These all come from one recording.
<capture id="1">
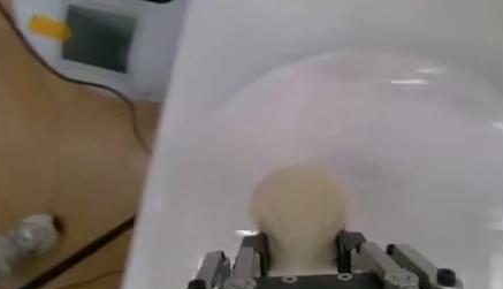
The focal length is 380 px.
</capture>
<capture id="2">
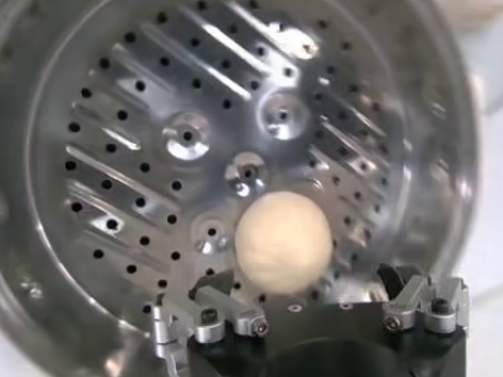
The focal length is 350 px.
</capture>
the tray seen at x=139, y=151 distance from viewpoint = 24.5 cm
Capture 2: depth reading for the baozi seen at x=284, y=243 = 23.1 cm
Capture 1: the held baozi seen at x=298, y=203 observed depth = 23.5 cm
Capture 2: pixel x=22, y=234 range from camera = 21.8 cm
